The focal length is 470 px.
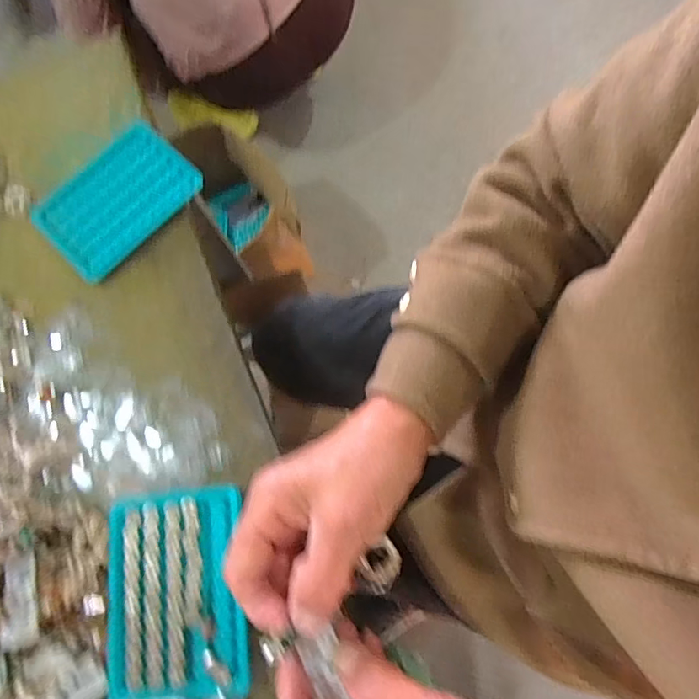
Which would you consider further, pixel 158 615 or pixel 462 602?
pixel 462 602

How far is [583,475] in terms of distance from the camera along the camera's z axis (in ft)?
0.759

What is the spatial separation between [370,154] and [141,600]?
120.5 centimetres

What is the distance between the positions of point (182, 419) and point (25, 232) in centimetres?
23.7

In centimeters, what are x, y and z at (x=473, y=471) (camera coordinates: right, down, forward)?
(9.8, 9.6, 37.2)

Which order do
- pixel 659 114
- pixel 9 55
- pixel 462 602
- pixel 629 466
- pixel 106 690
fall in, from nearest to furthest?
1. pixel 659 114
2. pixel 629 466
3. pixel 106 690
4. pixel 462 602
5. pixel 9 55

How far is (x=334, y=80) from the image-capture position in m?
1.233

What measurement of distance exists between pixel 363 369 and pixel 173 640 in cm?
25.2

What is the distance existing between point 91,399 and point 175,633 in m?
0.184

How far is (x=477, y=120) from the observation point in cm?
129.2

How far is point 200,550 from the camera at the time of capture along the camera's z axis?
0.330 m

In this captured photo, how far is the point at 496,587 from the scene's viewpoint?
0.410m

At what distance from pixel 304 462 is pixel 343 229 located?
3.312ft

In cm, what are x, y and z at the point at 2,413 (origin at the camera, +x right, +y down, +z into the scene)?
(-26.5, 4.9, 35.8)

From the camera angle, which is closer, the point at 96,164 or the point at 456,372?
the point at 456,372

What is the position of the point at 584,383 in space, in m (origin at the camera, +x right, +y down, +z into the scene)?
(0.123, 0.018, 0.247)

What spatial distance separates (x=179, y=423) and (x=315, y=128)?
42.39 inches

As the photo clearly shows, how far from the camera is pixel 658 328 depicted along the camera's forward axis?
0.183m

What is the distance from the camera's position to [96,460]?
0.358 meters

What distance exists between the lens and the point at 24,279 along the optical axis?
0.407 meters

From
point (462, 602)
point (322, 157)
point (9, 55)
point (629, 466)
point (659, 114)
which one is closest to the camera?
point (659, 114)

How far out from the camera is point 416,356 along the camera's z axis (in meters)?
0.255

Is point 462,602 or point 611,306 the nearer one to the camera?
point 611,306
